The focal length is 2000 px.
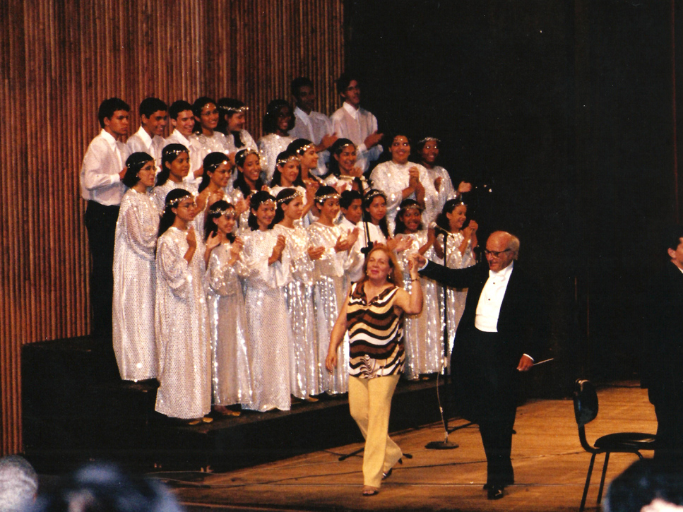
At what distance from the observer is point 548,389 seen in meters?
18.7

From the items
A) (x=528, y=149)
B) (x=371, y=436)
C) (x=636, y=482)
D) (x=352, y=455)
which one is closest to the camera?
(x=636, y=482)

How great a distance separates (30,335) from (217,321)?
1.93 m

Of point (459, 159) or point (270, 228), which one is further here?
point (459, 159)

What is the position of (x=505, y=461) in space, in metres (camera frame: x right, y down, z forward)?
(0.95, 1.19, 11.64)

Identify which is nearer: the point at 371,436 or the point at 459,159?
the point at 371,436

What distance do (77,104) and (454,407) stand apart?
13.2 feet

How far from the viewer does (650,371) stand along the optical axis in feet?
35.9

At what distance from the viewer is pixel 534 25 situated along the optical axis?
60.7 ft

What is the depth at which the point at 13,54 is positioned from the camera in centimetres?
1543

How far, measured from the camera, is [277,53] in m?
20.0

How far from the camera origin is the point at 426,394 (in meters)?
16.6

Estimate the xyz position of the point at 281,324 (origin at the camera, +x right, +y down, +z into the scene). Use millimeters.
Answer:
(-442, 504, 14750)

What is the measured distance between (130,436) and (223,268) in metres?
1.36

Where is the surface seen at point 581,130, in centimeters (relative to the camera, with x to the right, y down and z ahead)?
(224, -117, 1867)

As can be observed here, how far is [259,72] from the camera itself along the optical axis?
1972 centimetres

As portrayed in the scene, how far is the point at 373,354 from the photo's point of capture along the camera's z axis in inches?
471

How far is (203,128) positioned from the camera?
1634cm

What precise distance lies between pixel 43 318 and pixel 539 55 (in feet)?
18.1

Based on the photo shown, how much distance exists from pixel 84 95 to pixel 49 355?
8.97 ft

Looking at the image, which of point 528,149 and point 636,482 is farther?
point 528,149

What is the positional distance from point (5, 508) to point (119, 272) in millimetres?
9525

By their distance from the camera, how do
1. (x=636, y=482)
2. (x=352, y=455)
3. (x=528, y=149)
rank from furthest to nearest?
(x=528, y=149) → (x=352, y=455) → (x=636, y=482)
